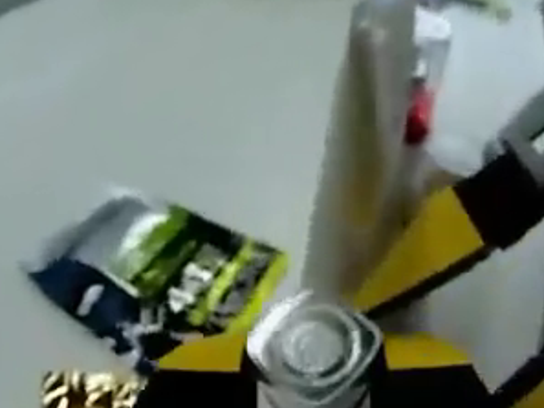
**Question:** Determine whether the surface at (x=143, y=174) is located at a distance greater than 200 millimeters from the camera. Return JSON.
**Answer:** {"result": true}

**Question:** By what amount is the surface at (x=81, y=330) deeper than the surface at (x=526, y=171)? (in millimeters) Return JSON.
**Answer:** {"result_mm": 117}

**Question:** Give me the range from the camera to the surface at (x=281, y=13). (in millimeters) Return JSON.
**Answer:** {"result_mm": 610}

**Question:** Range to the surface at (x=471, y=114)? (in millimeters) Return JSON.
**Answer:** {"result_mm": 394}

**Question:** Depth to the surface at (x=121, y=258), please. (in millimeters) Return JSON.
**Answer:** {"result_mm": 248}

